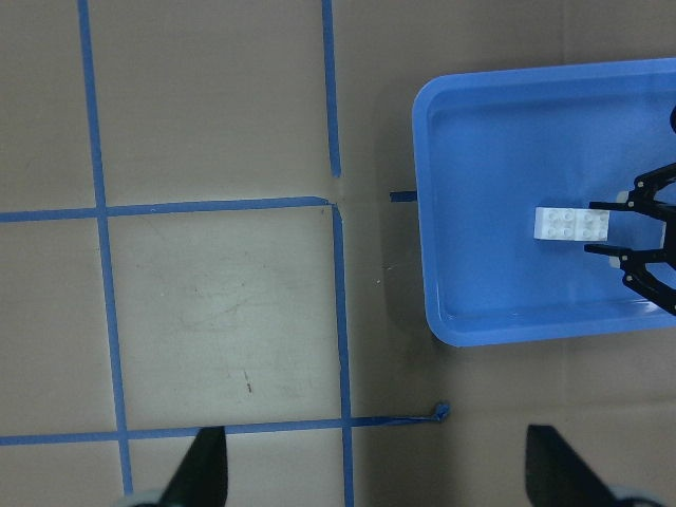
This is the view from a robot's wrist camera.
Q: teleop check: sideways distance from claw to the tray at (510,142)? I need it in mm. Use signs: + is right.
A: 163
Q: Would the hand remain short of the tray following a 500 millimeters forward move along its axis? Yes or no?
A: no
Q: How much up or down, in end-effector terms, separates the jaws' aim from the tray? I need it in mm. Count up as positive.
A: 137
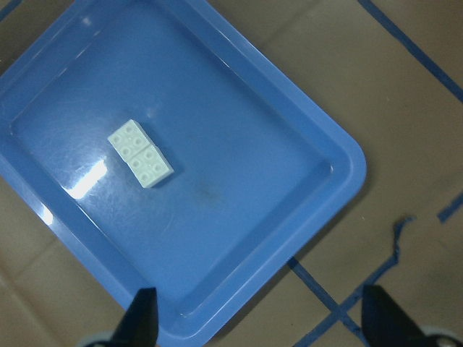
Q: teleop check: sideways distance from claw to the tray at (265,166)? I need it in mm. Positive means right.
A: 21
Q: Would the hand remain short of the tray following a 100 millimeters forward move along its axis? Yes or no?
A: yes
Q: How much up or down, in end-effector terms, separates the jaws' aim from the tray? I need it in mm. Count up as positive.
A: 48
